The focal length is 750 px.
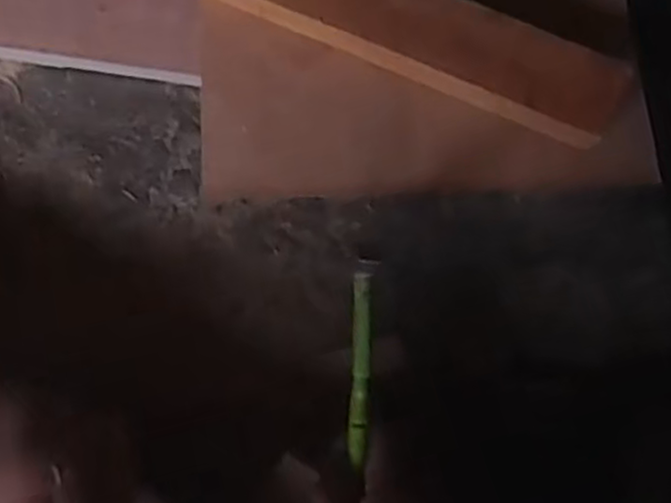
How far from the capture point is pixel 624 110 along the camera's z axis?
556 millimetres

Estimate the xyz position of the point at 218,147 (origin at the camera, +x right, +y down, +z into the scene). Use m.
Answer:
(-0.093, -0.083, 0.592)

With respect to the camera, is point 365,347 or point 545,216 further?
point 545,216

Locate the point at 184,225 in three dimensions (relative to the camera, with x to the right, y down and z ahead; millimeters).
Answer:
(-122, -22, 605)

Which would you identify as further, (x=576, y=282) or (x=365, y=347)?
(x=576, y=282)

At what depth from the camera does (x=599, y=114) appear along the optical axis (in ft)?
1.791

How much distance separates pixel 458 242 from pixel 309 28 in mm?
207

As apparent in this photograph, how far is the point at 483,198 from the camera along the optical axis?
0.620m

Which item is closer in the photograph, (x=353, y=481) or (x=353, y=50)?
(x=353, y=481)

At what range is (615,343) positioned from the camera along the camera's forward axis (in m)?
0.589

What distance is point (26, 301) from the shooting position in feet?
1.935

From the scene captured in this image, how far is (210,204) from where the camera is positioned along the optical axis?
0.603 m

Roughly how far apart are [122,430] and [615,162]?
1.305ft

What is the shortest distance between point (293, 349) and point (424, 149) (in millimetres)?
192

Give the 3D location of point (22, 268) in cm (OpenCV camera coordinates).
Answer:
(-24.9, 1.3, 59.1)

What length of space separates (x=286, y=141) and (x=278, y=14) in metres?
0.098

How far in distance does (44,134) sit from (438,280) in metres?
0.343

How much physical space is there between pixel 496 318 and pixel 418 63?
202 millimetres

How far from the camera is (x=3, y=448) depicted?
1.546 ft

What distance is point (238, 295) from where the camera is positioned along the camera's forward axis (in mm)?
611

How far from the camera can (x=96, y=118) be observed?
0.612 meters
